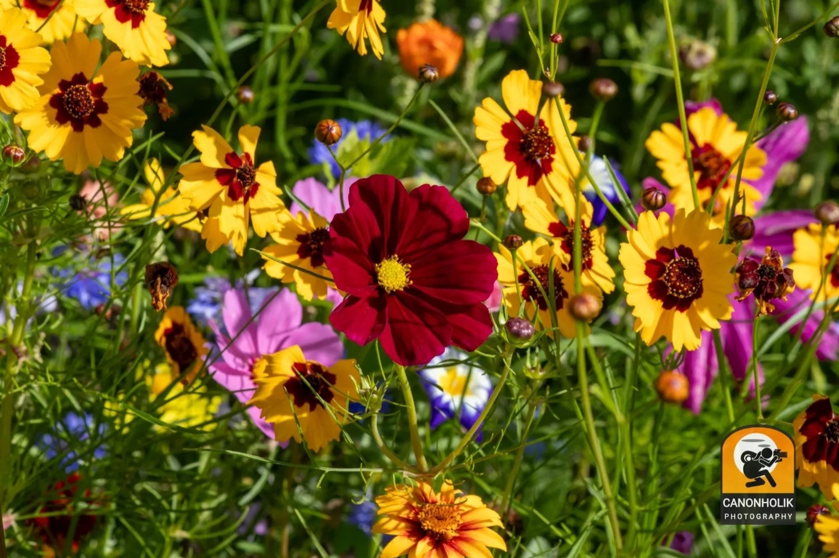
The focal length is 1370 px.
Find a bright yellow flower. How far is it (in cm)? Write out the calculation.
Position in the image: (678, 276)
Endpoints: (676, 211), (679, 350)
Size in pixels = sqrt((679 - 676)**2 + (350 - 211)**2) = 139 px
True size ~ 4.7 cm
Distance = focal length * true size / size in pixels = 1370 * 4.7 / 139 = 46.3 cm
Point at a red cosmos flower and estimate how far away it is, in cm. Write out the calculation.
Position in the image: (409, 271)
Endpoints: (359, 180), (466, 349)
Size in pixels = sqrt((466 - 359)**2 + (349 - 180)**2) = 200 px
True size ~ 6.6 cm
Distance = focal length * true size / size in pixels = 1370 * 6.6 / 200 = 45.2 cm
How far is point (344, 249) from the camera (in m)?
0.44
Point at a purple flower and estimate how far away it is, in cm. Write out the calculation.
Position in the image: (265, 341)
Endpoints: (209, 368), (329, 326)
Size in pixels = sqrt((329 - 209)**2 + (368 - 326)**2) = 127 px
True size ~ 5.0 cm
Distance = focal length * true size / size in pixels = 1370 * 5.0 / 127 = 53.9 cm
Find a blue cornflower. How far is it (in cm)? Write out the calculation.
Position in the image: (346, 128)
Endpoints: (310, 162), (375, 122)
Size in pixels = sqrt((375 - 310)**2 + (162 - 122)**2) = 76 px
True size ~ 4.1 cm
Distance = focal length * true size / size in pixels = 1370 * 4.1 / 76 = 73.9 cm
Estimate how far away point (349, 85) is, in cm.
85.6
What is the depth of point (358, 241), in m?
0.45
